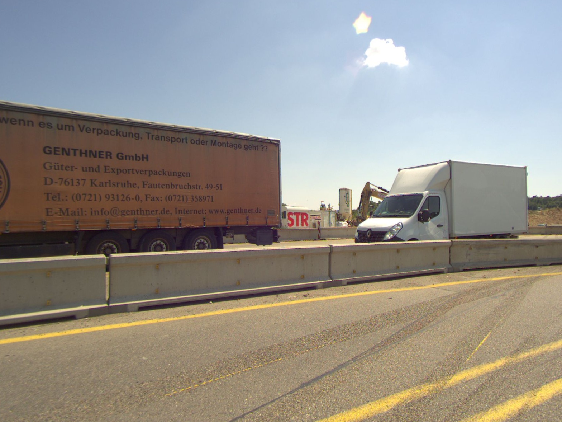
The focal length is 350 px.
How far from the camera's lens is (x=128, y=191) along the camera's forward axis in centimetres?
966

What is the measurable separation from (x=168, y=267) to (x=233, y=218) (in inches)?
239

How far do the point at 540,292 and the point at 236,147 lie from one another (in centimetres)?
880

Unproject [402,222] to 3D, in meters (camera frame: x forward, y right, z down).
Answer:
(10.51, 3.63, 0.33)

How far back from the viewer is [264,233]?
12.7 m

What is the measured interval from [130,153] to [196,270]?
5469 mm

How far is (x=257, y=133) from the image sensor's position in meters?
12.2

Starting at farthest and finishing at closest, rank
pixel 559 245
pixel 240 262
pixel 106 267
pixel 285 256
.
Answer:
pixel 559 245, pixel 285 256, pixel 240 262, pixel 106 267

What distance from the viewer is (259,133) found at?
478 inches

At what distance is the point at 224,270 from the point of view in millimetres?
5969

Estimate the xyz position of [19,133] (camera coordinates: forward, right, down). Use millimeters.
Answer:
(8335, -6126, -1737)

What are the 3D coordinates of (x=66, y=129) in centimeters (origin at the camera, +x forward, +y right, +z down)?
(888, -536, -194)

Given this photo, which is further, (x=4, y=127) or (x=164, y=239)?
(x=164, y=239)

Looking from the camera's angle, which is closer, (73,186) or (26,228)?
(26,228)

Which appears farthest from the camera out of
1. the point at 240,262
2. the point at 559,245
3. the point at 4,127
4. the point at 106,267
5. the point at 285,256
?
the point at 559,245

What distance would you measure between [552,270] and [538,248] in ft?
6.45

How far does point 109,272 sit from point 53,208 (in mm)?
4873

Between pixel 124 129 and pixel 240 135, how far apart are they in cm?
353

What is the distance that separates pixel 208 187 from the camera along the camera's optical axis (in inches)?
433

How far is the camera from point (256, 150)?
12070 millimetres

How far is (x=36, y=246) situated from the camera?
27.9 feet

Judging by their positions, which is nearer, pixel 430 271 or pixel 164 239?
pixel 430 271

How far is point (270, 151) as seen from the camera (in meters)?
12.4
